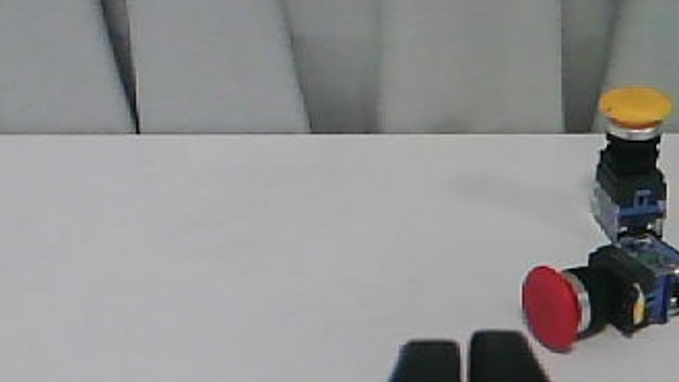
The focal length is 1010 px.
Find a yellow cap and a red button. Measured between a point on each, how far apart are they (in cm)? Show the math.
Yellow cap: at (628, 106), depth ≈ 52.4 cm
Red button: at (552, 302), depth ≈ 45.0 cm
Offset across the image ≈ 10.1 cm
Depth offset = 52.4 - 45.0 = 7.4 cm
Straight-line distance = √(offset across the image² + depth offset²) = √(10.1² + 7.4²) = 12.5 cm
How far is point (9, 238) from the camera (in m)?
0.558
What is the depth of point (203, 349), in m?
0.467
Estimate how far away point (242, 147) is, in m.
0.657
